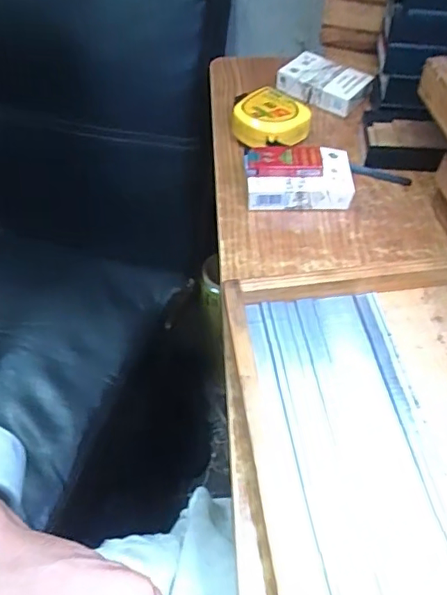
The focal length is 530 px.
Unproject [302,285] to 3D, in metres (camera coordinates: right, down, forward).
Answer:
(0.058, -0.009, 0.387)

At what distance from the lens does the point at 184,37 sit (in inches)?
26.52

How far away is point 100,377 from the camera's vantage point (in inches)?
30.75

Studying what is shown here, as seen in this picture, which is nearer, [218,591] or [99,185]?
[218,591]

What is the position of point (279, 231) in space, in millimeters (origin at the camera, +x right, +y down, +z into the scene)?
(48, -56, 450)

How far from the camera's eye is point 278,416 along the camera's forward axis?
0.333 metres

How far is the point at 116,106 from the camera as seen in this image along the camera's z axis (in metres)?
0.783

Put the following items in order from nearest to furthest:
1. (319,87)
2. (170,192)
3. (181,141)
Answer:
(319,87), (181,141), (170,192)

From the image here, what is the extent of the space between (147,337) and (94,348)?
0.298 feet

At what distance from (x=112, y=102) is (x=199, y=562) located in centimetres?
63.4

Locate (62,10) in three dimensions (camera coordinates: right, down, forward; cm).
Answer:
(-23.8, -42.4, 78.5)

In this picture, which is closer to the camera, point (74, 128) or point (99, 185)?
point (74, 128)

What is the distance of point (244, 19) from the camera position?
0.772 meters

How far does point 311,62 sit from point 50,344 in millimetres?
527

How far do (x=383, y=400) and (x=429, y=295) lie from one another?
101 millimetres

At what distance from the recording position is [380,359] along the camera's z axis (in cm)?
36.7

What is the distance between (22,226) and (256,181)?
71.5 centimetres

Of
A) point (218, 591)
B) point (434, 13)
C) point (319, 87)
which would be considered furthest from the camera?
point (319, 87)

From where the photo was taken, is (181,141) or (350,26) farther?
(181,141)

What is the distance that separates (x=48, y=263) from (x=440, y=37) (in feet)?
2.185

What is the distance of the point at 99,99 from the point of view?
2.607 feet

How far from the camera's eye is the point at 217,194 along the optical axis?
475 millimetres

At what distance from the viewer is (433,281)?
39.9 cm
